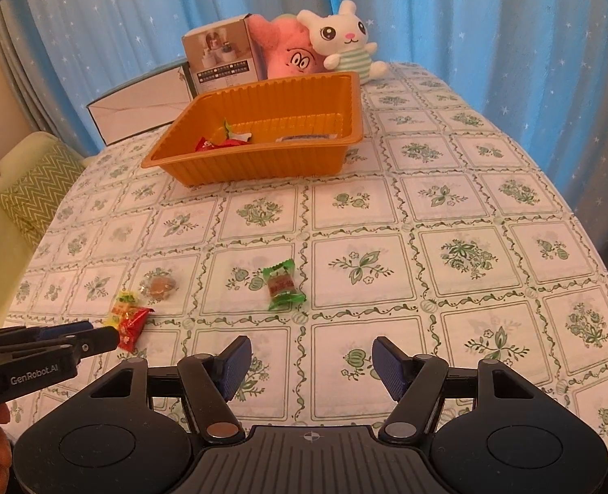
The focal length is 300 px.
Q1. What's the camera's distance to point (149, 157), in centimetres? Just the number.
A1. 35.1

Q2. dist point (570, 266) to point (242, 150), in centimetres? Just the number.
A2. 36.1

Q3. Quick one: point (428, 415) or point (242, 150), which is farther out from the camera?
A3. point (242, 150)

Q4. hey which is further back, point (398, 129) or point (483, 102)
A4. point (483, 102)

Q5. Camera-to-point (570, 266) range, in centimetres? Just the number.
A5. 21.4

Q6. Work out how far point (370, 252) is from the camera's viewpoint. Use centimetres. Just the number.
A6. 27.0

